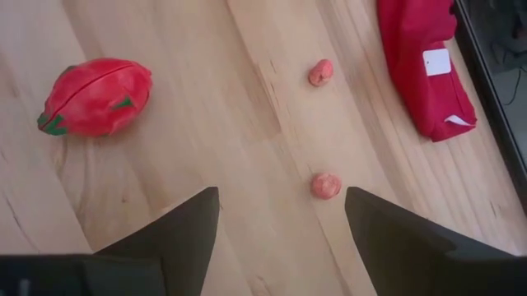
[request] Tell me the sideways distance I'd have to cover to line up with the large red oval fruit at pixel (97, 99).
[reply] left by 11.1 cm
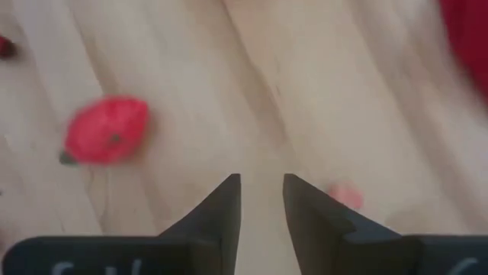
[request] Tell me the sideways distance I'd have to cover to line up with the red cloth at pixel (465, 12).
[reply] right by 19.5 cm
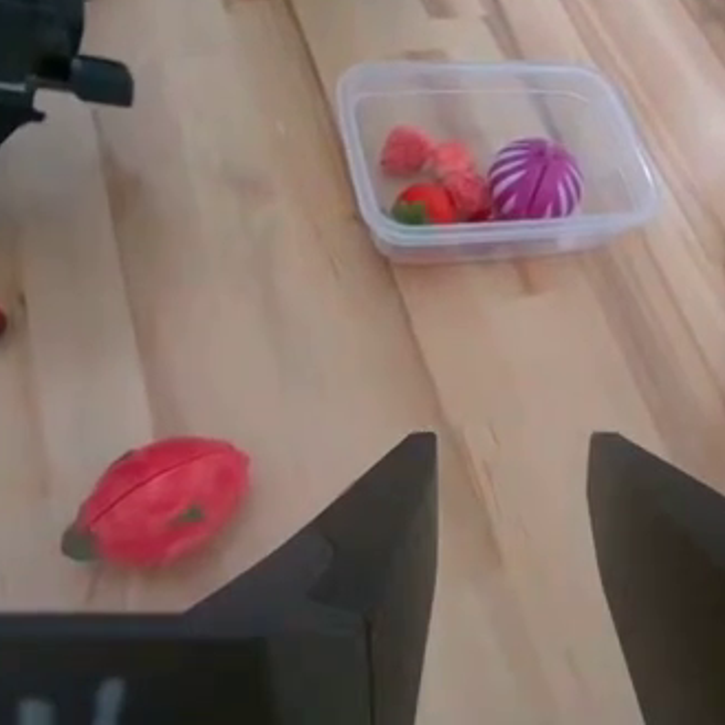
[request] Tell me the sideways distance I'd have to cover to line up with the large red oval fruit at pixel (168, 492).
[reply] left by 12.4 cm
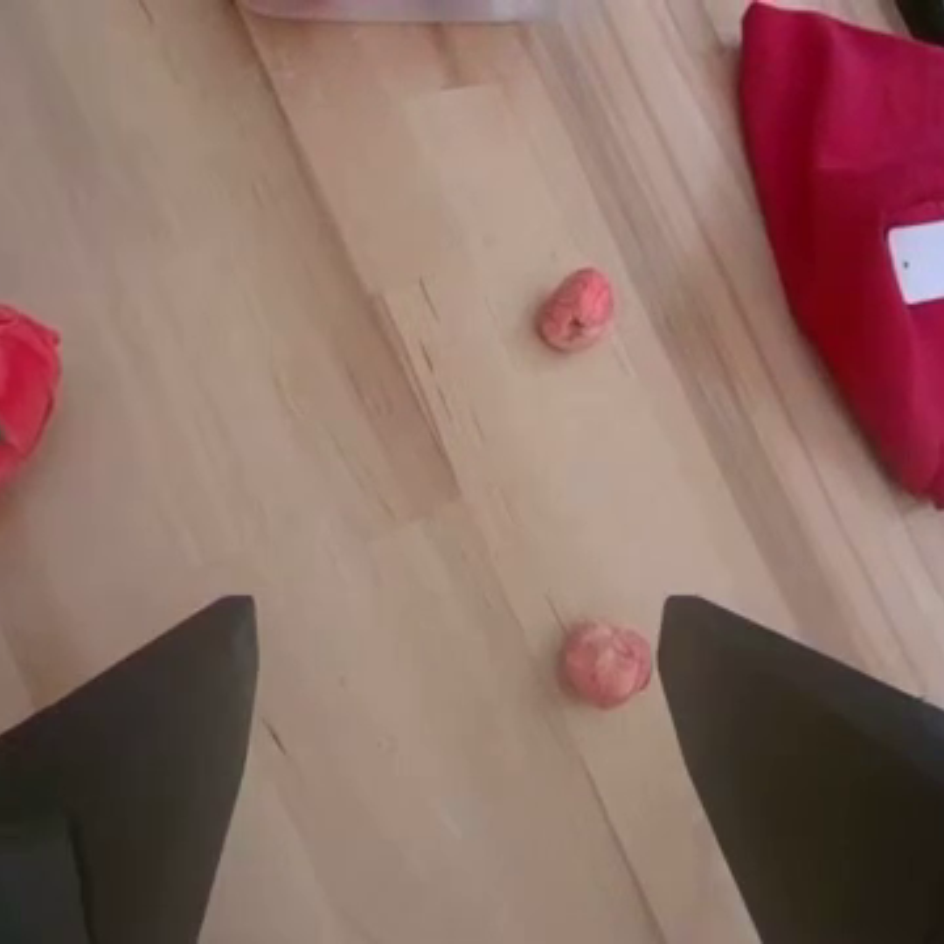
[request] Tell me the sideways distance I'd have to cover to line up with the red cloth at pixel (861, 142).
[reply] right by 18.6 cm
